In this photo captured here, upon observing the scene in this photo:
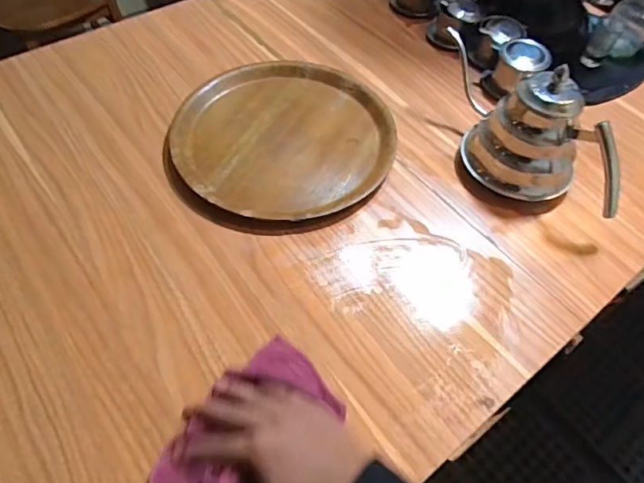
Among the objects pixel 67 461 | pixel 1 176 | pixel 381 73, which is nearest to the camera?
pixel 67 461

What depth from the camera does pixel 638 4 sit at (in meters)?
0.761

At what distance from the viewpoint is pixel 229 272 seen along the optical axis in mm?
542

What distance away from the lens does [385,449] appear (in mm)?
440

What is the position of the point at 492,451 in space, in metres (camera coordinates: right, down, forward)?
(0.481, 0.593, 1.375)

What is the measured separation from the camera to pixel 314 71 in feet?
2.380

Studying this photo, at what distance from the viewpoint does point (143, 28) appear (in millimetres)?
800

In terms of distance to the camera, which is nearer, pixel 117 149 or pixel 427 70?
pixel 117 149

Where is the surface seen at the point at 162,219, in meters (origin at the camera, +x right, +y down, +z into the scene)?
(-0.193, -0.027, 0.584)

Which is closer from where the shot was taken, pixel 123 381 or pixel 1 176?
pixel 123 381

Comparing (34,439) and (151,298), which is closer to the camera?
(34,439)

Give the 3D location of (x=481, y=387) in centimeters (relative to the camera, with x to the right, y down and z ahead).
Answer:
(15.6, 14.4, 47.7)

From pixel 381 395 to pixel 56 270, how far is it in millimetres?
377

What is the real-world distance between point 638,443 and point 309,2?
152.3 centimetres

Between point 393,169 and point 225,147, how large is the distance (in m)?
0.227

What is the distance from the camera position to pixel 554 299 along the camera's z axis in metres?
0.538

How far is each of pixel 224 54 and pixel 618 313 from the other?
58.40 inches

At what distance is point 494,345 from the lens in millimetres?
502

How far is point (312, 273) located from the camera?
0.545m

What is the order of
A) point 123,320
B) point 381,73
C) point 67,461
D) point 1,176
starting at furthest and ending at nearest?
1. point 381,73
2. point 1,176
3. point 123,320
4. point 67,461

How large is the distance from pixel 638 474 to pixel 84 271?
1585 millimetres

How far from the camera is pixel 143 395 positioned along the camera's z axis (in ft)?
1.520

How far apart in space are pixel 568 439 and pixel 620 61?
1092mm
